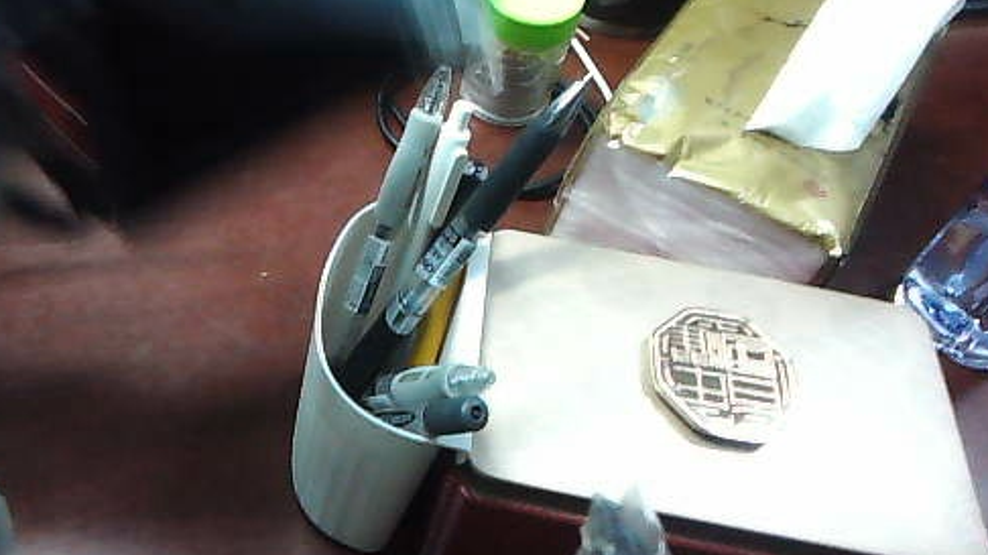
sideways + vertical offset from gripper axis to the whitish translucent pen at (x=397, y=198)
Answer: The in-plane displacement from the gripper axis to the whitish translucent pen at (x=397, y=198) amounts to 1.2 cm to the right and 8.7 cm down.
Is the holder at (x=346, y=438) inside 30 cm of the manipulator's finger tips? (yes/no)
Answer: yes
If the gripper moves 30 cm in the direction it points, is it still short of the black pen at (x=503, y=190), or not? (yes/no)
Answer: no
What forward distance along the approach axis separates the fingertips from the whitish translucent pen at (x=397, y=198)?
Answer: 18.4 cm in the pointing direction.
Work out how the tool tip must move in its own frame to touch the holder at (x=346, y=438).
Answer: The fingertips will meet the holder at (x=346, y=438) after a gripper-frame move of 0.3 cm to the left, 13.8 cm down and 13.1 cm forward.
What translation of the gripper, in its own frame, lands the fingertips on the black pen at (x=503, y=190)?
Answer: In the end effector's frame, the offset from the fingertips to the black pen at (x=503, y=190) is 4.5 cm to the right, 7.7 cm down and 17.5 cm forward.
